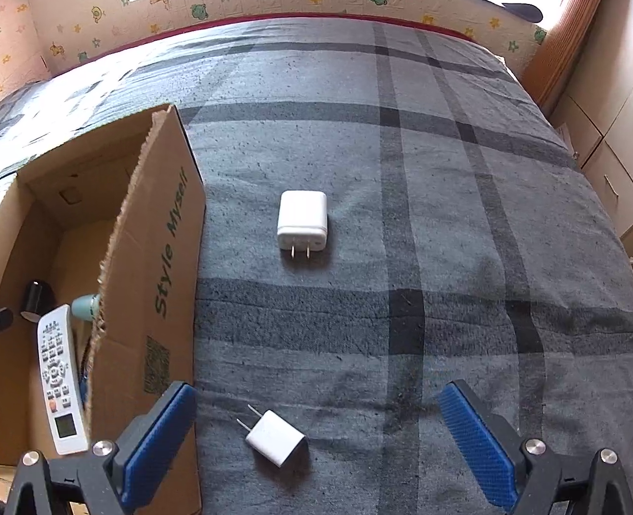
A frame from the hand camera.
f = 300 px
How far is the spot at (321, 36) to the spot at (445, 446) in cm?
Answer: 78.2
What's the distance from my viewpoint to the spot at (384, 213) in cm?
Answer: 28.7
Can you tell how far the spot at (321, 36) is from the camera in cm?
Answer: 57.8
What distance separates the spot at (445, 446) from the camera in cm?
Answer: 17.0
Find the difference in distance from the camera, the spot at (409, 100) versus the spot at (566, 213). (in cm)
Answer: 12.6
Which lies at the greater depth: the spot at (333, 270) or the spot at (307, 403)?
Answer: spot at (333, 270)
